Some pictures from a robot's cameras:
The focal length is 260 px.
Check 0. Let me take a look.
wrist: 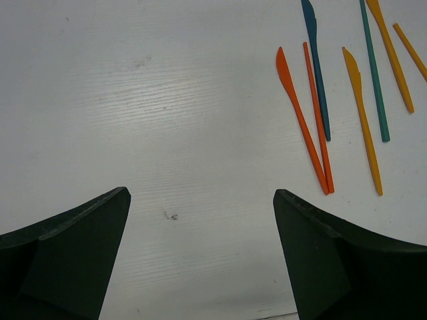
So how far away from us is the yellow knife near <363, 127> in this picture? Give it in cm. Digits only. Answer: 31.4
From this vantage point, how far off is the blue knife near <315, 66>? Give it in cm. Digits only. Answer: 31.4
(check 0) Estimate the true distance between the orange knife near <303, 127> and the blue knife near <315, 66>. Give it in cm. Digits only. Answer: 7.6
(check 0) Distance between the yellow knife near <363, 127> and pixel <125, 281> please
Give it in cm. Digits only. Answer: 33.8
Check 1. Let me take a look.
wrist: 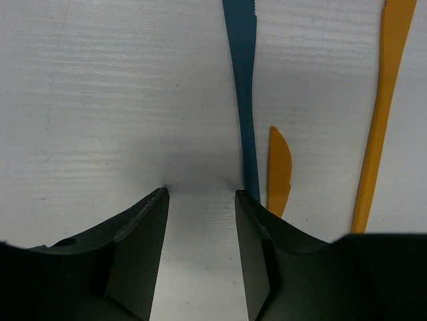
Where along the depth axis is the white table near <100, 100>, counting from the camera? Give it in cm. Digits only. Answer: 12.5
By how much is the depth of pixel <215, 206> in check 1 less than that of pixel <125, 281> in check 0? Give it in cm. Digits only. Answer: 14.2
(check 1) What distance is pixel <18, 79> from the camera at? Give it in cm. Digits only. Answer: 11.9
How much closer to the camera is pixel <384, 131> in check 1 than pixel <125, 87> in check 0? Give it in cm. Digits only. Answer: 16.4
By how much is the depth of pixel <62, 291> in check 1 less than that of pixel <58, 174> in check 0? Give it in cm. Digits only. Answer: 24.6
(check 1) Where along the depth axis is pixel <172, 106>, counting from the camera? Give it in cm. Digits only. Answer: 12.9
